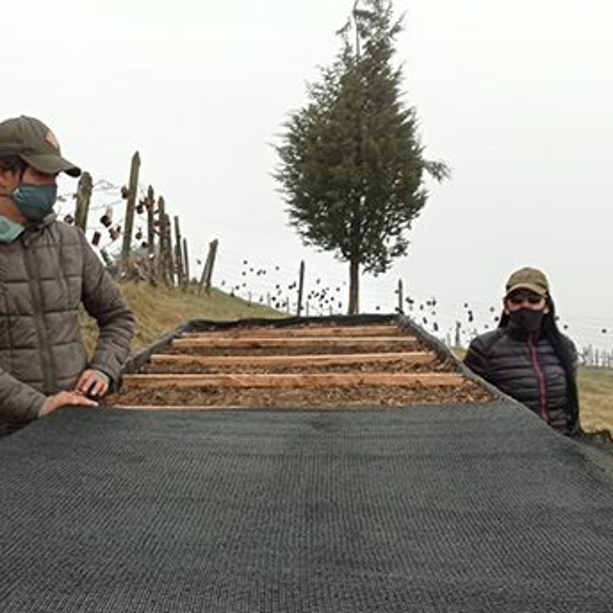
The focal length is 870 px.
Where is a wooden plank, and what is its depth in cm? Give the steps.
Location: (293, 378)
Edge pixels: (125, 382), (467, 382)
Size in pixels = 467 - 125 = 342 px
Physical size ≈ 112.3 cm
Distance from the camera = focal length * physical size / size in pixels = 870 * 112.3 / 342 = 285.7 cm
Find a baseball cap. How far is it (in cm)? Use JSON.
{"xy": [29, 145], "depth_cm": 238.8}
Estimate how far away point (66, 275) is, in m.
2.543
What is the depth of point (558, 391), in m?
3.313
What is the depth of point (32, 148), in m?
2.391
